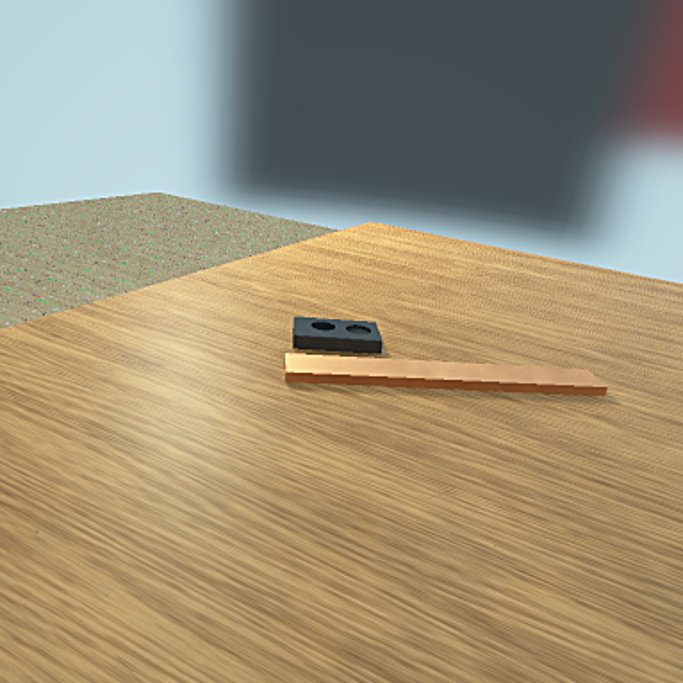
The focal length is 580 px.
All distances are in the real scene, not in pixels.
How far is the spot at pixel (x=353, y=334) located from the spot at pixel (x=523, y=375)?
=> 6 inches
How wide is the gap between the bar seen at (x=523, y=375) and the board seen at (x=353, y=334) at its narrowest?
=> 1 inch
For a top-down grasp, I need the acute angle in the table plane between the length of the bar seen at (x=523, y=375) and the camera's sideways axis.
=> 6 deg
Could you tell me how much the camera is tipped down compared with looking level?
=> 22 deg
